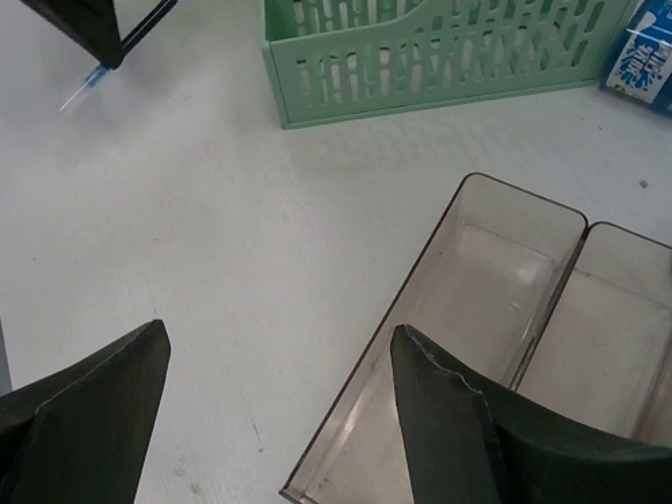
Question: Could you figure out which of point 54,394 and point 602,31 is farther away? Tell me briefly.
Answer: Point 602,31 lies farther out.

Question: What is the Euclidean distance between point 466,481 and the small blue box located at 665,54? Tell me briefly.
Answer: ~39.8 cm

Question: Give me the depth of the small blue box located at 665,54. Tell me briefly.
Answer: I'd estimate 38.2 cm.

